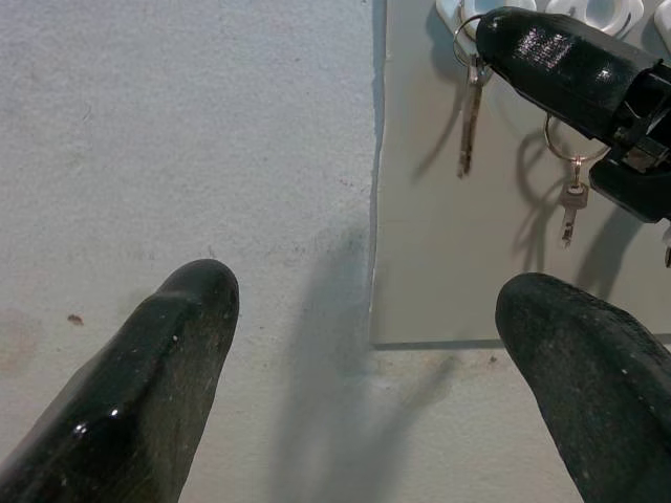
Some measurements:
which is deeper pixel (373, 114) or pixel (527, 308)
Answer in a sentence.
The farther one is pixel (373, 114).
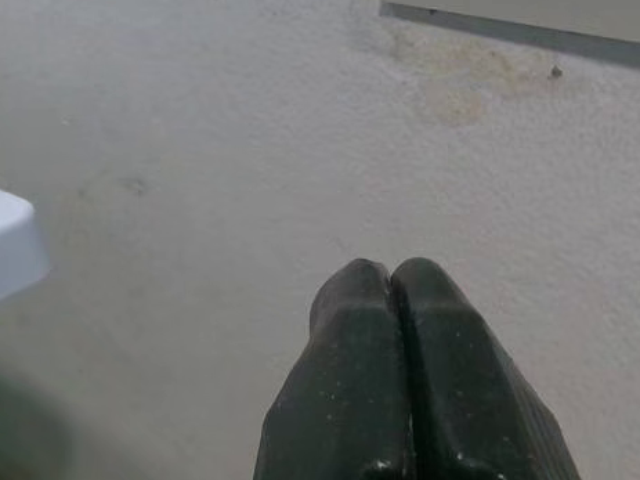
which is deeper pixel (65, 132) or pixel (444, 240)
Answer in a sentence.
The farther one is pixel (65, 132).
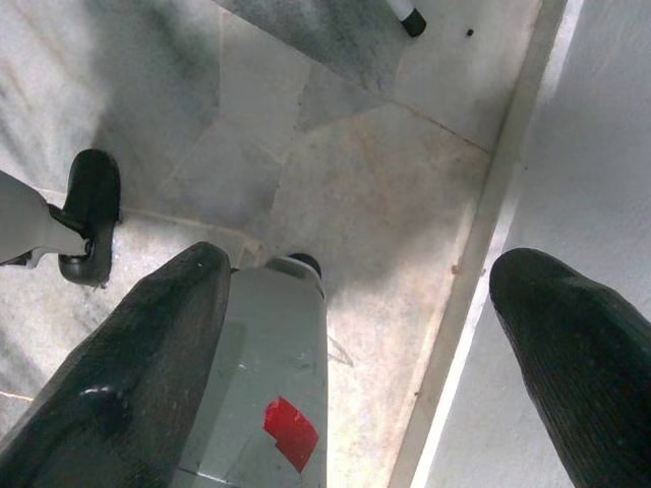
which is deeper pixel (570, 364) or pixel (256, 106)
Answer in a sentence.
The farther one is pixel (256, 106).
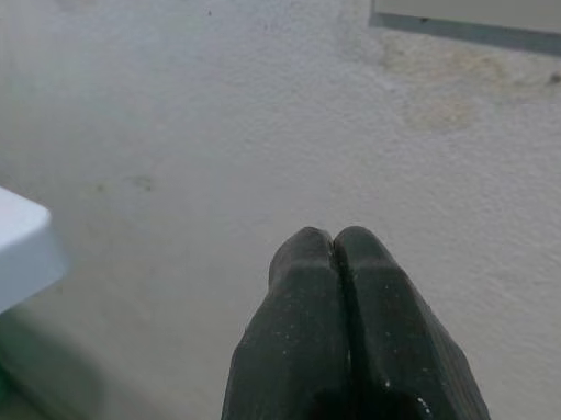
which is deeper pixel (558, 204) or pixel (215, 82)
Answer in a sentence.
The farther one is pixel (215, 82).
